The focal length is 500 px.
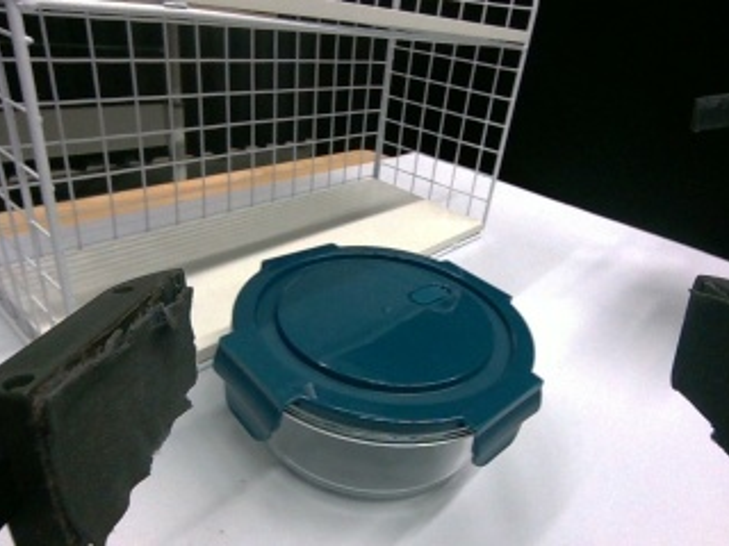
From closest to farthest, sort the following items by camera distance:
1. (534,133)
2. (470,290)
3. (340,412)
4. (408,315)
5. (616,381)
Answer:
(340,412), (408,315), (470,290), (616,381), (534,133)

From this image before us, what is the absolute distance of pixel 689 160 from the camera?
2.303 ft

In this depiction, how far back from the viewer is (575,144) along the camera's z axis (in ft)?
2.62

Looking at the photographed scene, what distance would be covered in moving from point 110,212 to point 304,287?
277mm

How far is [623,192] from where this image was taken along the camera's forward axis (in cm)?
76.8

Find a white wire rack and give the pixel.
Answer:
[187, 160]

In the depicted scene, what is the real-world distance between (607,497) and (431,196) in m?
0.41

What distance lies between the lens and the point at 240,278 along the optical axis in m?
0.36

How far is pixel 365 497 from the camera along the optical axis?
0.738 ft

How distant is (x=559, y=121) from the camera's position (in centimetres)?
80.7

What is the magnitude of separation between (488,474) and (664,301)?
294mm

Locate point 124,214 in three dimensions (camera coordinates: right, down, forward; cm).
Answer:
(-21.1, -5.1, 44.4)

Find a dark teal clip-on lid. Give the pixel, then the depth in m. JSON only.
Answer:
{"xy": [379, 360], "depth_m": 0.215}

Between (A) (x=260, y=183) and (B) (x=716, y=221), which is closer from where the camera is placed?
(A) (x=260, y=183)

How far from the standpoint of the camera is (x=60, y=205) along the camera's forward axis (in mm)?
443

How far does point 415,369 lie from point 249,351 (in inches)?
2.81

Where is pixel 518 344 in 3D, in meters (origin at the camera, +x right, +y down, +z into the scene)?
(0.075, 0.035, 0.237)

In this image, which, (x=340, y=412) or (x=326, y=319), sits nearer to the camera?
(x=340, y=412)

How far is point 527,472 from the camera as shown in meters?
0.25
